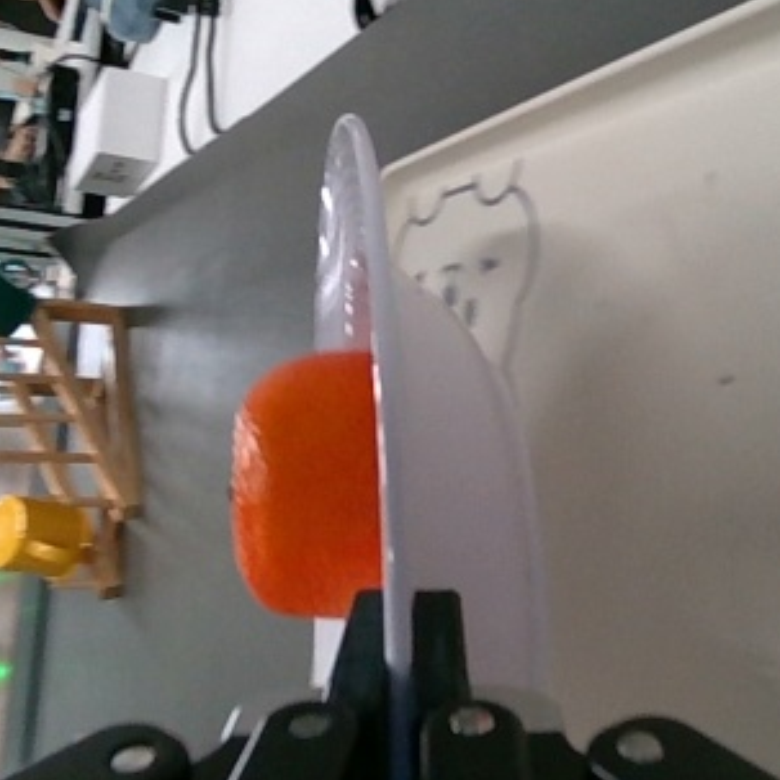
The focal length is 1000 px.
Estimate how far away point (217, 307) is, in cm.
67.8
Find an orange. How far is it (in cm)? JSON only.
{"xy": [302, 451], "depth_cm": 20.4}
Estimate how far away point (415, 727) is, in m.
0.13
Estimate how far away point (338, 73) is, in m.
0.51
